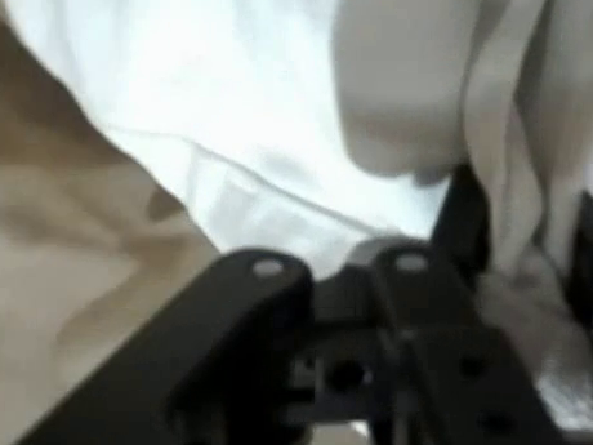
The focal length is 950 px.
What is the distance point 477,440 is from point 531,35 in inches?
3.04

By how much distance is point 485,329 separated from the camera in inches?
4.19

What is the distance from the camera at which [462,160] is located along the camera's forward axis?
6.26 inches

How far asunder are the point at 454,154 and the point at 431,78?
1.3 cm

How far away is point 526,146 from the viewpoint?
148mm

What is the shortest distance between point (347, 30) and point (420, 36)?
0.014 metres

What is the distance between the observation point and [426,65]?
15.3 centimetres

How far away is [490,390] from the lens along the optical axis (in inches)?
3.78

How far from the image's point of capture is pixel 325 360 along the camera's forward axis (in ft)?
0.392

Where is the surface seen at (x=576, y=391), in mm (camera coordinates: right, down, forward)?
(40, 24, 135)

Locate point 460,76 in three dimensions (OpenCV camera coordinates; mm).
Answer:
(27, -24, 151)

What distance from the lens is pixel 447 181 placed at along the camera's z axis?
15.7 centimetres

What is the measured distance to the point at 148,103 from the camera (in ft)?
0.658

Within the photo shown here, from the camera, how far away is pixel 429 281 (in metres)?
0.124

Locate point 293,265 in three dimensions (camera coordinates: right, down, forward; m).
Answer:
(0.000, 0.005, 0.125)
